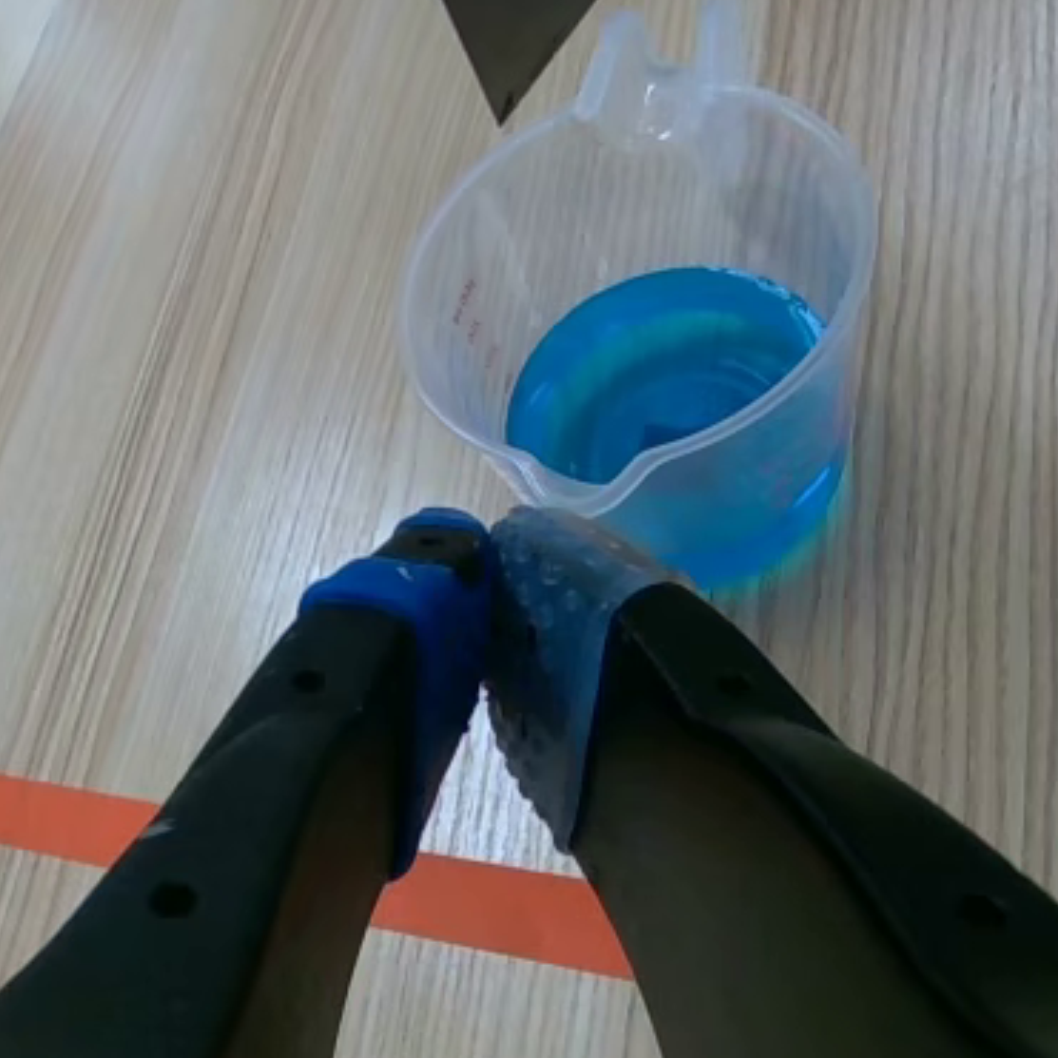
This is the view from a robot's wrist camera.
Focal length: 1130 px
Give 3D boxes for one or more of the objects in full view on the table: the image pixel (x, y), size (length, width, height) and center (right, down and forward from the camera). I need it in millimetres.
clear plastic beaker: [654, 163]; [102, 95, 86]; [34, -38, 263] mm

